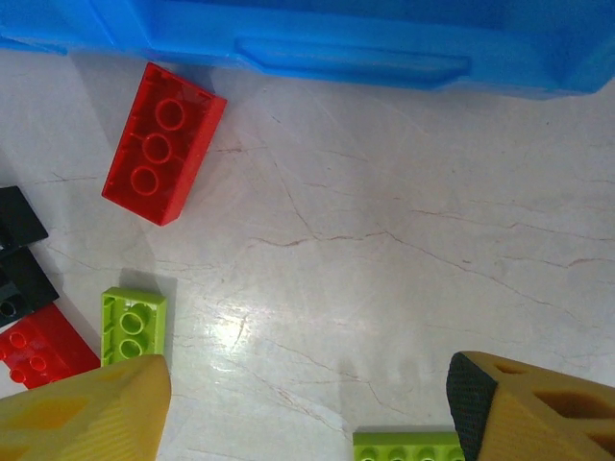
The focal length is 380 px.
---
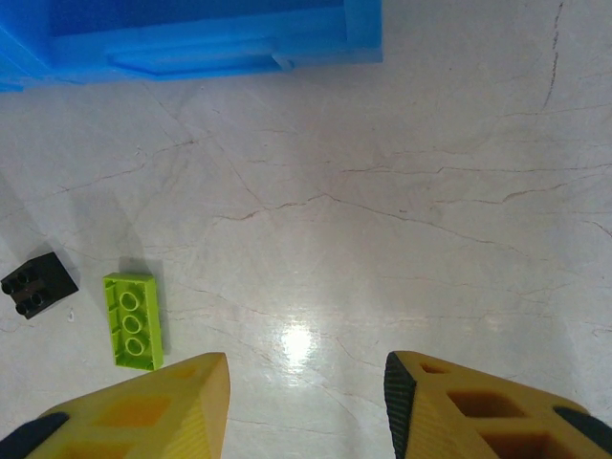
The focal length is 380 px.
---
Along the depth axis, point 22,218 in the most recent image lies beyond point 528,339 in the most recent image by 2.2 inches.
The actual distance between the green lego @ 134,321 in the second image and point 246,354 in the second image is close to 3.1 inches.
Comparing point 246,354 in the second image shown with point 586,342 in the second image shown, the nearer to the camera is point 586,342 in the second image shown.
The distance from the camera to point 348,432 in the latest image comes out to 9.4 inches.
